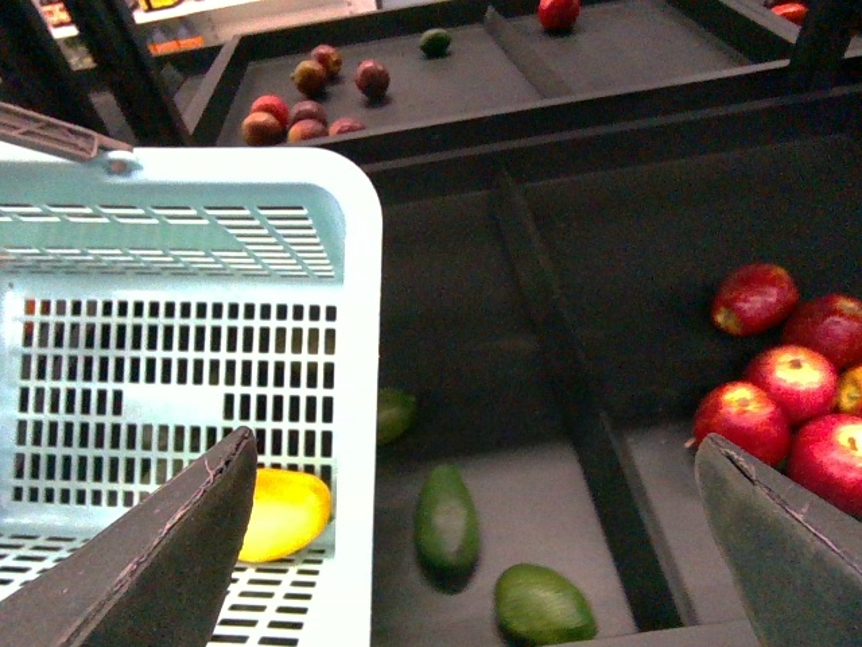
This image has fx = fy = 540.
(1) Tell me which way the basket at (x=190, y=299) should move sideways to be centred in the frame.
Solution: right
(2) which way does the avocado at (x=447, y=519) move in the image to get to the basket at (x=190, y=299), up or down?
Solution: up
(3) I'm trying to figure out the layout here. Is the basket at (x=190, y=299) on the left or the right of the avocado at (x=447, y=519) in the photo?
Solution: left
